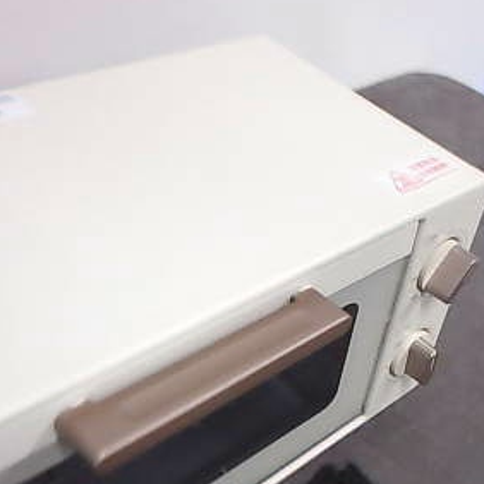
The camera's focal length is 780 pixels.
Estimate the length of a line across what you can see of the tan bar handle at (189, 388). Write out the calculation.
Physical span: about 13.3 cm
Endpoints: (73, 448), (343, 311)
Span in pixels = sqrt((343 - 73)^2 + (448 - 311)^2) = 303 px
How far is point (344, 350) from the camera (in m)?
0.45
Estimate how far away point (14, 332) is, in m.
0.30
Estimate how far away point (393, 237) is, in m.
0.40
